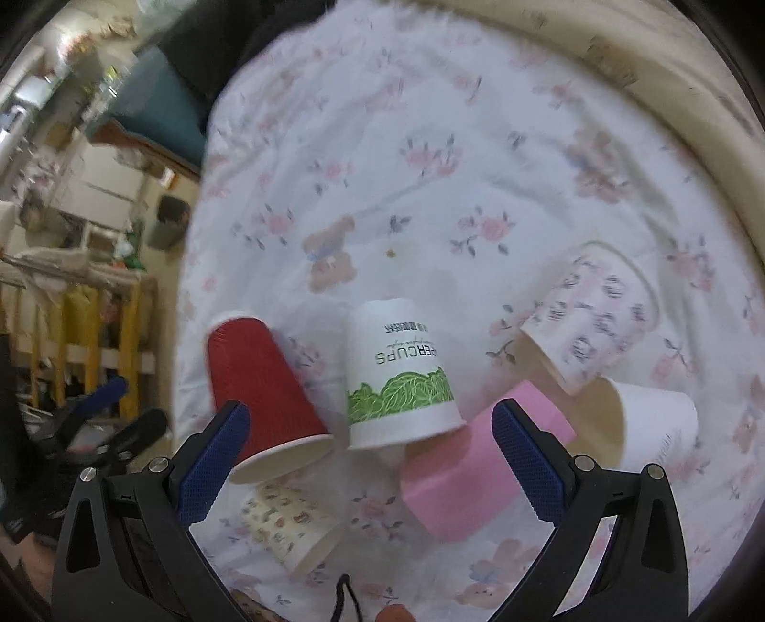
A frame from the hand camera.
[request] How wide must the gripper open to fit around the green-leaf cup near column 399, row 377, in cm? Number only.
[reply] 5.5
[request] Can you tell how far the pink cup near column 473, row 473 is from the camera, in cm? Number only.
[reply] 13.3
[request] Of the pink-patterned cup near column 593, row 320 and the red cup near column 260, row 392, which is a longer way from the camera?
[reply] red cup
